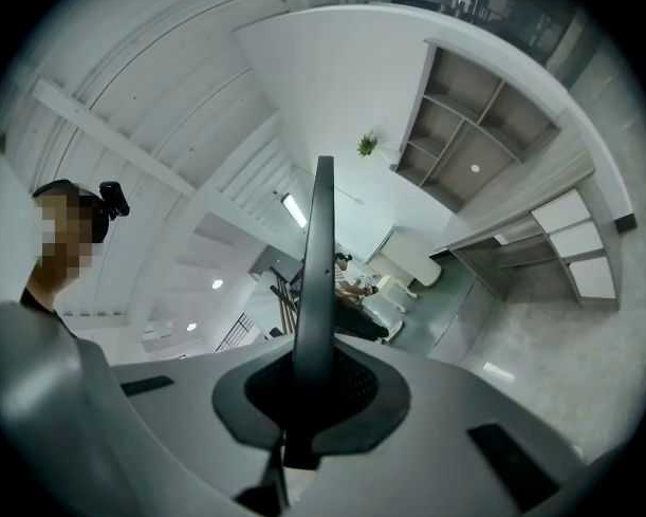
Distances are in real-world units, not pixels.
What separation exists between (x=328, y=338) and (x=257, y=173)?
248.7 cm

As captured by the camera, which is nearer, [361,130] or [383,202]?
[361,130]

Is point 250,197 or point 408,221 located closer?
point 408,221

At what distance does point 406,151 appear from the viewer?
0.912 meters

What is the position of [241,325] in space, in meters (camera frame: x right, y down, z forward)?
(-3.703, 3.060, 6.524)

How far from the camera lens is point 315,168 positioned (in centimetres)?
212.5

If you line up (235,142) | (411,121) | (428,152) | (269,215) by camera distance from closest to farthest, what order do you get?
(411,121)
(428,152)
(235,142)
(269,215)

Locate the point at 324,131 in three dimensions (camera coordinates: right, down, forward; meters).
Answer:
(0.015, -1.254, 1.329)

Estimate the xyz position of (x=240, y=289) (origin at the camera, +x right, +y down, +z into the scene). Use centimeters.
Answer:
(-354.0, 133.0, 635.0)

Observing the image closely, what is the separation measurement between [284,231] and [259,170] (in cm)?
179.2

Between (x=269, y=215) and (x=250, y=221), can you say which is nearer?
(x=250, y=221)

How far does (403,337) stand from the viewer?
142.3 centimetres

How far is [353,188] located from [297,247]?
10.379 ft

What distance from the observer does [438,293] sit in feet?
4.602

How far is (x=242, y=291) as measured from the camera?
6369 millimetres

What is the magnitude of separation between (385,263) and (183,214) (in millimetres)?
2490

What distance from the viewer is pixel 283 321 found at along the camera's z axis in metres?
3.825

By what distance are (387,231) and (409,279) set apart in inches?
31.14

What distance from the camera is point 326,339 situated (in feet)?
0.294

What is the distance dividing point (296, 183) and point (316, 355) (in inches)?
125.37

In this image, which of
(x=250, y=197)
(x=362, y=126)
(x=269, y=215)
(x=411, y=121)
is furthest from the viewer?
(x=269, y=215)

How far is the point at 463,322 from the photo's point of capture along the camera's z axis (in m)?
0.912

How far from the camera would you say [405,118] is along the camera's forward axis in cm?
73.6
